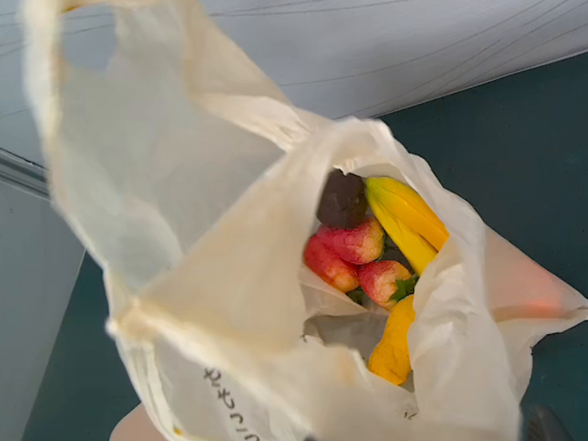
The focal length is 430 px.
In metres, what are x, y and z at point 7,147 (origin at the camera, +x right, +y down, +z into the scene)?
(-0.432, -0.115, 0.847)

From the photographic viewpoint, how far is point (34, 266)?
88.8cm

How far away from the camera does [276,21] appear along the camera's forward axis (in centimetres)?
51.8

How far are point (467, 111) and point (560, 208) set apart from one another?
0.176 metres

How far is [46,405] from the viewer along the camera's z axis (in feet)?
2.611

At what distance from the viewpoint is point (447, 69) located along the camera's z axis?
524 mm

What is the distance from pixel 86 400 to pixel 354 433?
0.748 meters

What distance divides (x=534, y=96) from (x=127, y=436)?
581mm

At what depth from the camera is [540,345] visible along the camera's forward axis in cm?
36.6

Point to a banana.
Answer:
(405, 219)

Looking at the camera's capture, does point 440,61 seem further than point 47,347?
No

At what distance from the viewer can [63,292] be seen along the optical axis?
914 mm

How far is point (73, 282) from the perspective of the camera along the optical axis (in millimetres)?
930

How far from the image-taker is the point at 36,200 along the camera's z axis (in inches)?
35.84

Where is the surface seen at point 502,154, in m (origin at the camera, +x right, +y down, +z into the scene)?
(0.240, -0.071, 0.459)

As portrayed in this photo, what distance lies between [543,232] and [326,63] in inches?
13.24

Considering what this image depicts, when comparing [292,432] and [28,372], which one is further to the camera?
[28,372]
